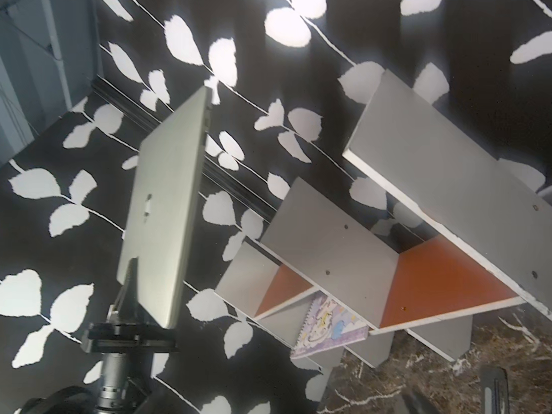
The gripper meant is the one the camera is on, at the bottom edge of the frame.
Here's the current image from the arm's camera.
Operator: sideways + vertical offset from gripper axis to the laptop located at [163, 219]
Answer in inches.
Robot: Left: 4.8 inches, down: 2.7 inches.
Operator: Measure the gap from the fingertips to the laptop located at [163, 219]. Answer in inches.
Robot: 10.9 inches.
